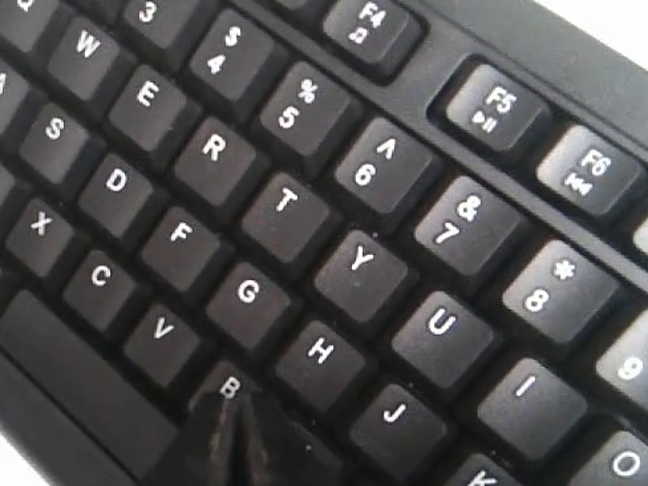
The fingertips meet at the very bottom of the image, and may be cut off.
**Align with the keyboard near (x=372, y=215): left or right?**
Hmm, right.

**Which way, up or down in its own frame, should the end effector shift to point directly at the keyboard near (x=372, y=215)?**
Shift up.

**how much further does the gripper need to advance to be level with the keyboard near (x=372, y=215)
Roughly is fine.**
0.02m more.

